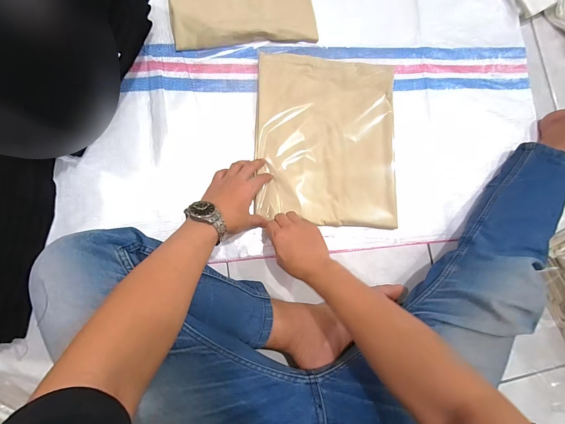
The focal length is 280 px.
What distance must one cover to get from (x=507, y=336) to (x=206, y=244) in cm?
44.4

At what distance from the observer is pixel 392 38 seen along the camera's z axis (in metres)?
0.65

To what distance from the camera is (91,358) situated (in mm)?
238

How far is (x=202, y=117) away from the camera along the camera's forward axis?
20.77 inches

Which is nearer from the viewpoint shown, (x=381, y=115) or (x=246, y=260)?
(x=246, y=260)

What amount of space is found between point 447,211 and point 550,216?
0.551ft

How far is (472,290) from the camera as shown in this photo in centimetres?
42.3

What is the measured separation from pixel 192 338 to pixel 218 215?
6.55 inches

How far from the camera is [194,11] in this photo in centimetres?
53.3

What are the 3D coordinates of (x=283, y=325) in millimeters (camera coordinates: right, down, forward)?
(1, 181, 446)

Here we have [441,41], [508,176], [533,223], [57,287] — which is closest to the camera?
[57,287]

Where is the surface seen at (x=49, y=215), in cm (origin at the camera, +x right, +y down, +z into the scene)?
(-39.0, 0.6, 46.6)

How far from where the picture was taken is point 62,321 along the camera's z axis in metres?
0.32

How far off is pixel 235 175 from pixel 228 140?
3.73 inches

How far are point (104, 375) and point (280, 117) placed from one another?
46.5 cm

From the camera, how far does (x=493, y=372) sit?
1.292ft

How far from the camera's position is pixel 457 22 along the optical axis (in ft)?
2.08

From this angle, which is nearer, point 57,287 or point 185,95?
point 57,287

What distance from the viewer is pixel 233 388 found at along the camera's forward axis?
348 millimetres

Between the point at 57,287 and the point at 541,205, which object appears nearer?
the point at 57,287

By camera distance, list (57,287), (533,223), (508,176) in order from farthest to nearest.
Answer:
(508,176), (533,223), (57,287)

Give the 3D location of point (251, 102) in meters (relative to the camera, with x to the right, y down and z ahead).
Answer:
(-0.059, -0.212, 0.540)

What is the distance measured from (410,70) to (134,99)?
55.8 cm
